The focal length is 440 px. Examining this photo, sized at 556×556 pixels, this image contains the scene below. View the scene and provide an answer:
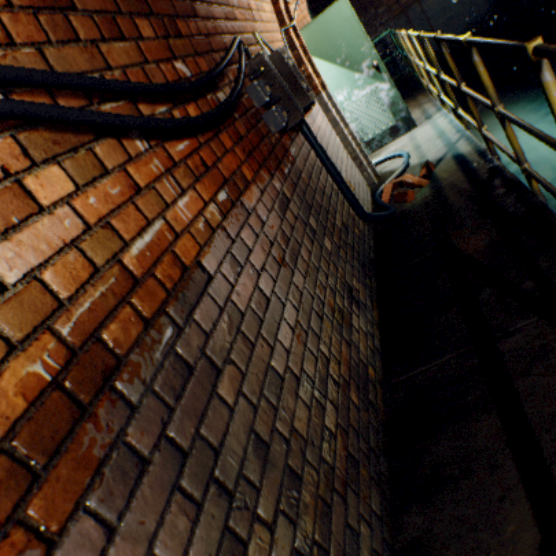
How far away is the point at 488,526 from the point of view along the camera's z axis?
1568 mm

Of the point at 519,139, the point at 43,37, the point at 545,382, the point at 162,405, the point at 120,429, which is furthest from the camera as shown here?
the point at 519,139

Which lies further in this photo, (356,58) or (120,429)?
(356,58)

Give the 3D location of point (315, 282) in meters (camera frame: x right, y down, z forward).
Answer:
(0.22, 0.02, 2.46)

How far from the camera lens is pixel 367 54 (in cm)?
639

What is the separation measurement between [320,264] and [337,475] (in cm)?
131

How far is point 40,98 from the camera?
1.27 metres

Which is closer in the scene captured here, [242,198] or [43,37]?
[43,37]

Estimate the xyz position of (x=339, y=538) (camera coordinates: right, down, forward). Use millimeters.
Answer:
(221, 901, 1498)

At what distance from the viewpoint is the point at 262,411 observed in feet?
4.89

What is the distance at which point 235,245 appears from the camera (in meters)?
1.88

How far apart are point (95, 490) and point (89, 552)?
11 centimetres

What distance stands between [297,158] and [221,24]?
1.00 metres

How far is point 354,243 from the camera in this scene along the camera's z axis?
3636 mm

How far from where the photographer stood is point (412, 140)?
631cm

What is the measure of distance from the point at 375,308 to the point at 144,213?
7.09 feet

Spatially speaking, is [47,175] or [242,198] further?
[242,198]

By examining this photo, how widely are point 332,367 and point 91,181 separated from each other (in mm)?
1327

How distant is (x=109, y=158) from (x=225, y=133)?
1.02 m

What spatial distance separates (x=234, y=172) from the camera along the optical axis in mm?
2205

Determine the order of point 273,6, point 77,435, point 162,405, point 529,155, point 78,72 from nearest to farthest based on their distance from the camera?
point 77,435, point 162,405, point 78,72, point 273,6, point 529,155

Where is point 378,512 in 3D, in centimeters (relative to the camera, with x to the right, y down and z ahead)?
(43, 99, 180)

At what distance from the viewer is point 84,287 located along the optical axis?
3.69 ft
